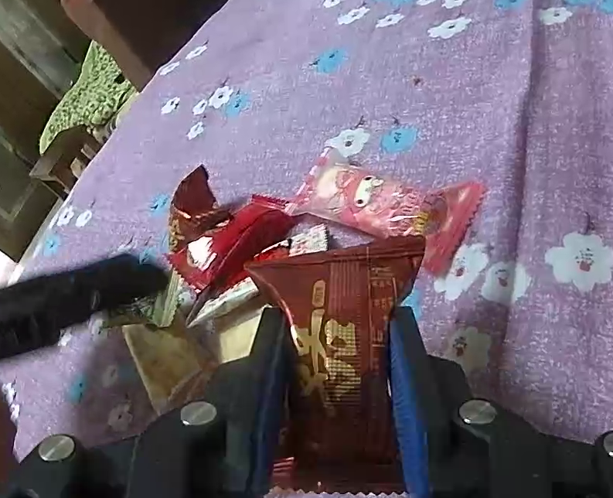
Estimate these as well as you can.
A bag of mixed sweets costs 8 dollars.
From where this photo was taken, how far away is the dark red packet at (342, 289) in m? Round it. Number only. 0.12
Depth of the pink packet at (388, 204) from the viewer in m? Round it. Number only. 0.19
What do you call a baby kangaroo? A joey
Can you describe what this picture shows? A dark gripper is around a brown-red packet, with several other small wrapped packets lying nearby on a flowery surface.
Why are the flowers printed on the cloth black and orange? They aren't black and orange; the printed flowers are white and blue.
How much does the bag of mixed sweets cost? 8 dollars
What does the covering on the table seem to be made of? Fabric or cloth
